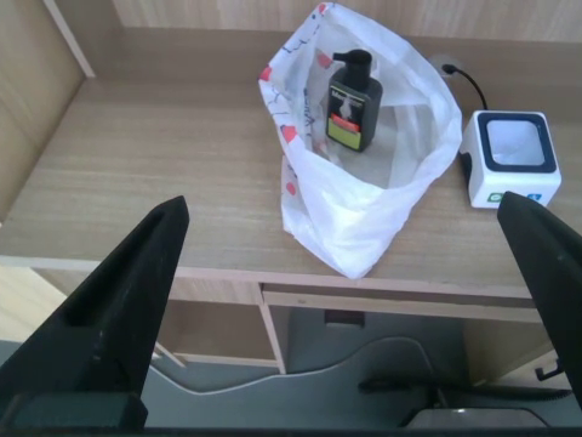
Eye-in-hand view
the camera and the bag at (334, 231) less than 20 centimetres apart? Reply YES or NO.
NO.

Depth reading at the spot at pixel (401, 120)? Round it.
56 centimetres.

Distance to the spot at pixel (3, 336) exceeds distance to the spot at pixel (495, 273) by how much? Round it.
60 centimetres.

From this vantage point, how far off is the spot at pixel (81, 344)? Round it.
8 centimetres.

Depth of the spot at pixel (498, 151) from the viewer? Round it.
48 centimetres.

How far from the camera would you say the spot at pixel (329, 230) is? Round it.
40 centimetres.

Let me know the depth of the spot at pixel (75, 363). Round it.
7 centimetres.

